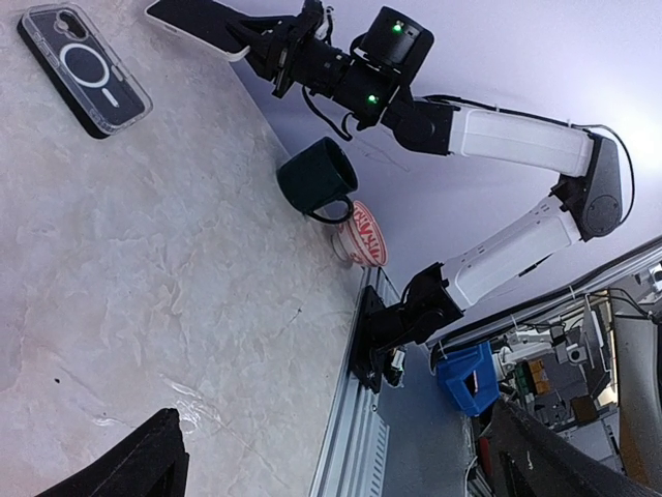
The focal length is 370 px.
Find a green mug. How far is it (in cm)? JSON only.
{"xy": [318, 176], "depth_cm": 49.0}
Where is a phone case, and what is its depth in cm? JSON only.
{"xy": [101, 93], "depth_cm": 25.2}
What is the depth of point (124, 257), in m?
0.242
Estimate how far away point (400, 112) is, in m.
0.374
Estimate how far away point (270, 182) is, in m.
0.494
